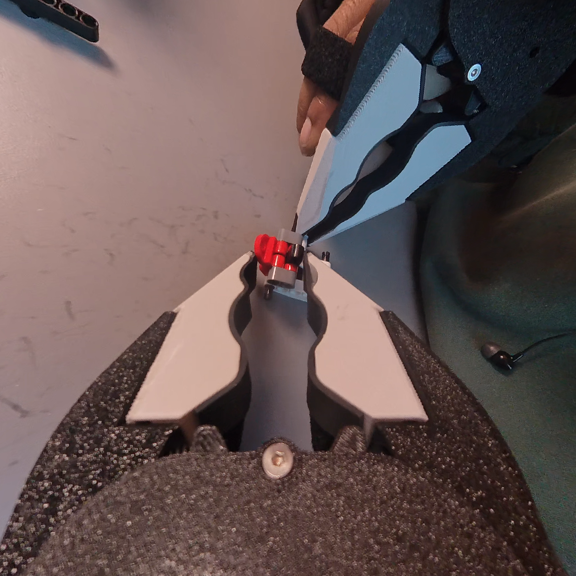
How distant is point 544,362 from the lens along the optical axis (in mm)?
184

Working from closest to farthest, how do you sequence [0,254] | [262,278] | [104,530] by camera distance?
1. [104,530]
2. [0,254]
3. [262,278]

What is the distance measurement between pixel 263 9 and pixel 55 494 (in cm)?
31.6

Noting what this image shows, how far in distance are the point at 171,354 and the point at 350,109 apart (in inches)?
4.87

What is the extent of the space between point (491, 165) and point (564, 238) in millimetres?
118

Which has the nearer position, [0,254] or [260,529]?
[260,529]

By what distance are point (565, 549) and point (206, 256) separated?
0.281 m

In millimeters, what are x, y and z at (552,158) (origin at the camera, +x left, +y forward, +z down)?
(-197, 207, -97)

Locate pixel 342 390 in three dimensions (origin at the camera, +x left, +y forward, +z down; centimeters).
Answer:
(-1.4, 7.0, 2.6)

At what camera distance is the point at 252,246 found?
6.63 inches

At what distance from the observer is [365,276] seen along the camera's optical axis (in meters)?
0.219

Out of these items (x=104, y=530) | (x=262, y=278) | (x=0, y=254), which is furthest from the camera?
(x=262, y=278)

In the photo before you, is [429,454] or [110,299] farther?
[110,299]

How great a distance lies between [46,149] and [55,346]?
8.7cm

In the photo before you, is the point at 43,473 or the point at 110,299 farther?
the point at 110,299

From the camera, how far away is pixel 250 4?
0.214 metres

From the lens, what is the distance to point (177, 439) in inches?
2.37

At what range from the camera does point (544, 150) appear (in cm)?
21.8

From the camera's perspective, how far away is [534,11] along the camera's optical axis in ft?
0.344

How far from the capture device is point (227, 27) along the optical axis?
0.197m

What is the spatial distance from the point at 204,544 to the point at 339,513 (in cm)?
2.2

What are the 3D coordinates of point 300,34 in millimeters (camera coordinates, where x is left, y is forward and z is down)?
(-11, 240, -223)

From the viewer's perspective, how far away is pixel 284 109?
0.689 feet
